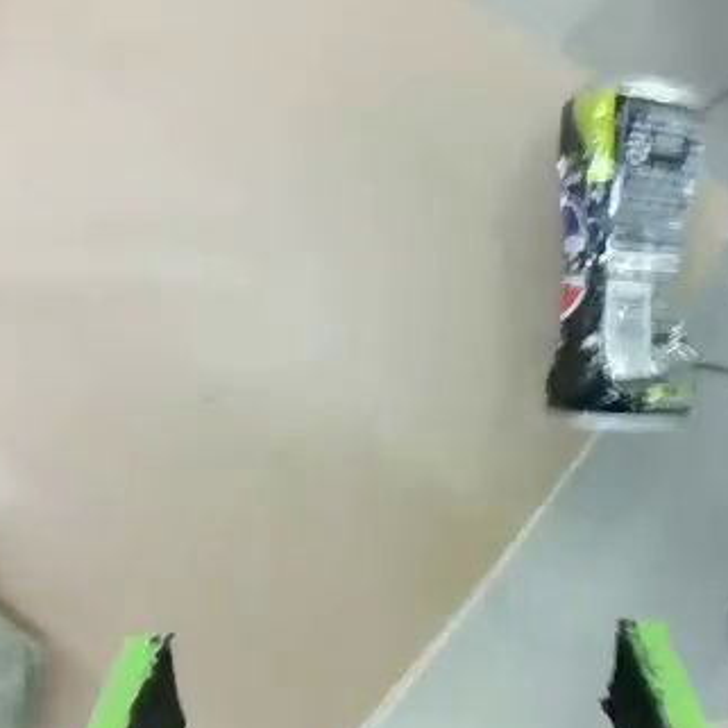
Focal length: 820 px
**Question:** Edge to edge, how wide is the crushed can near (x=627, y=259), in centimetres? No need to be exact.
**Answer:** I'd say 4 cm.

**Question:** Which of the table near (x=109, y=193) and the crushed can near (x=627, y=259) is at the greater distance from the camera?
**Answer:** It's the table.

